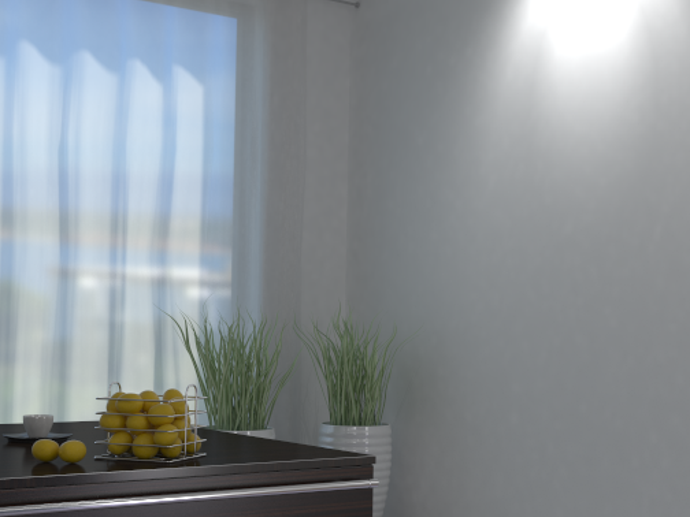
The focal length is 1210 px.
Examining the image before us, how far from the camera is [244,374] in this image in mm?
5973

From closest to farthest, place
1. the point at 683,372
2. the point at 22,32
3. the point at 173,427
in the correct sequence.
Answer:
the point at 173,427, the point at 683,372, the point at 22,32

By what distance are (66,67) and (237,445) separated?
3.49 metres

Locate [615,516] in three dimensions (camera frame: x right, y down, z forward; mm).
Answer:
(1215, 1159, 5381)

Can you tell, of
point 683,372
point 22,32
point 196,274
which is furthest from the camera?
point 196,274

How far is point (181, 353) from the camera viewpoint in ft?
21.3

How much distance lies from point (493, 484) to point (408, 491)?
700 mm

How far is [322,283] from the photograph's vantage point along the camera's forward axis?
7.10 meters

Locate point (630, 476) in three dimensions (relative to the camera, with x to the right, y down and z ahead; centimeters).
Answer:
(127, 97, 532)

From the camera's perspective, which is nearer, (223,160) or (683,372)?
(683,372)

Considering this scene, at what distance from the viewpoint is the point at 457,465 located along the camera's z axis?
20.6ft

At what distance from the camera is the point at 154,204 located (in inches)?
251

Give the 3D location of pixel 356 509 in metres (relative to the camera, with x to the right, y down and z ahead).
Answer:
(0.03, 0.61, 2.93)

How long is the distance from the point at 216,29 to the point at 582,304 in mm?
2547

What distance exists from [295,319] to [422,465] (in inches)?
41.3

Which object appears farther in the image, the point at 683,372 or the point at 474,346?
the point at 474,346

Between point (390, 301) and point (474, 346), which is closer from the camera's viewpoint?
point (474, 346)

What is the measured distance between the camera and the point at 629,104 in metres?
5.45

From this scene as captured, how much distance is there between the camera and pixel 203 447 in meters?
3.09

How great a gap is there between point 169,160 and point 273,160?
664 mm

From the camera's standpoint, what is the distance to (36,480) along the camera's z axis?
2.47m

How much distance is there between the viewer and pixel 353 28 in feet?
23.8

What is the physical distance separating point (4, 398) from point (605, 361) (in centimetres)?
288
